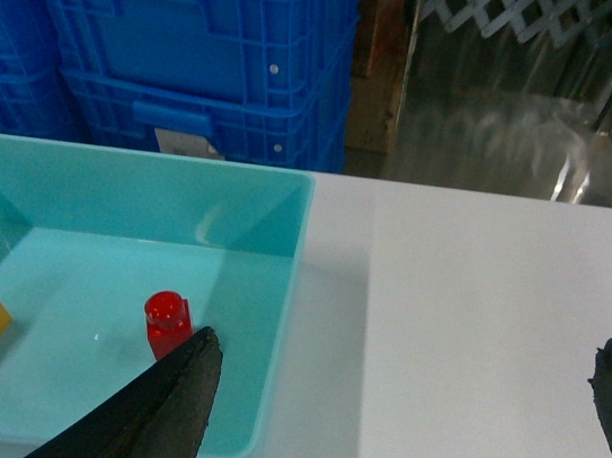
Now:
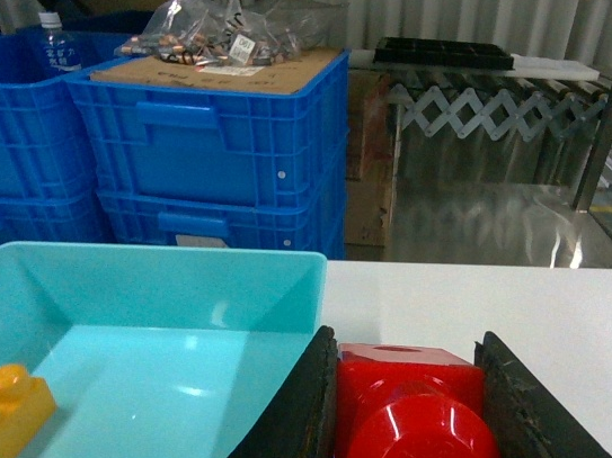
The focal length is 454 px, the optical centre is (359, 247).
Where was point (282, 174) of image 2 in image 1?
[274, 69]
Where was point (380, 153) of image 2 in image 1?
[392, 47]
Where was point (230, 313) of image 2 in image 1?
[207, 228]
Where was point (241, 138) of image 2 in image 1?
[227, 20]
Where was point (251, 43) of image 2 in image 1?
out of view
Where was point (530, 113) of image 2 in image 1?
[567, 13]
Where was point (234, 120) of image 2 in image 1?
out of view
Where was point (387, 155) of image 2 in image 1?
[400, 51]
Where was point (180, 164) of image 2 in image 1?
[156, 46]
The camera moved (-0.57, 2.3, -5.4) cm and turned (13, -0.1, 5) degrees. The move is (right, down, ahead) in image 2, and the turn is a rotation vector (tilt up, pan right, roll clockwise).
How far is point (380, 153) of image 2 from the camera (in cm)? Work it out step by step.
Match in image 1: (392, 47)
Lens distortion: small
Corrected for the turn = (392, 47) rotated by (-13, 0.1, -5) degrees = (378, 159)
Parallax in y = 159 - 153 = 6 px, too small to triangulate
Depth ~ 117.8 cm
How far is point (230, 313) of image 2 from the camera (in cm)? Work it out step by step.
Match in image 1: (207, 228)
Lens distortion: small
Corrected for the turn = (207, 228) rotated by (-13, 0.1, -5) degrees = (208, 346)
Parallax in y = 346 - 313 = 33 px
Pixels from centre = 346 - 247 = 99 px
Depth = (focal length * move down - pixels from centre * move ahead) / parallax = (454 * 2.3 - 99 * (-5.4)) / 33 = (1044.2 - (-534.6)) / 33 = 1578.8 / 33 = 47.8 cm
